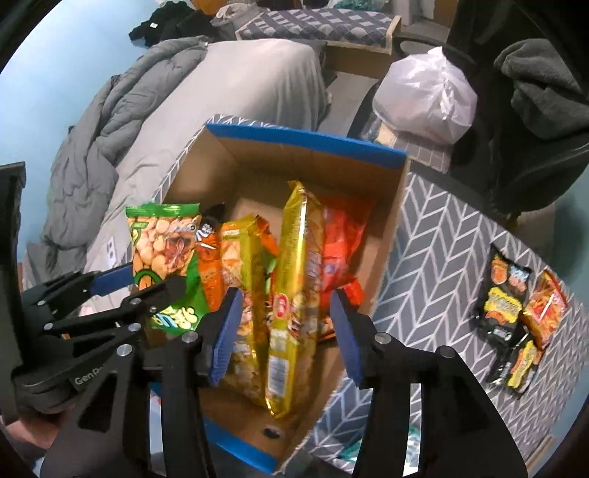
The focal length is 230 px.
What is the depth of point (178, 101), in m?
0.879
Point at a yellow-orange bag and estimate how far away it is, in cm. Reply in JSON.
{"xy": [242, 264], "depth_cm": 20.6}
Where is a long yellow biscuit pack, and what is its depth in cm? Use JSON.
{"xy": [294, 293], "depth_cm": 18.2}
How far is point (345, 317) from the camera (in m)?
0.095
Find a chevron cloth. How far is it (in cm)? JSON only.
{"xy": [441, 239], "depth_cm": 22.5}
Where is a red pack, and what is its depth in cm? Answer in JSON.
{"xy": [339, 243], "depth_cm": 21.8}
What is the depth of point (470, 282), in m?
0.201
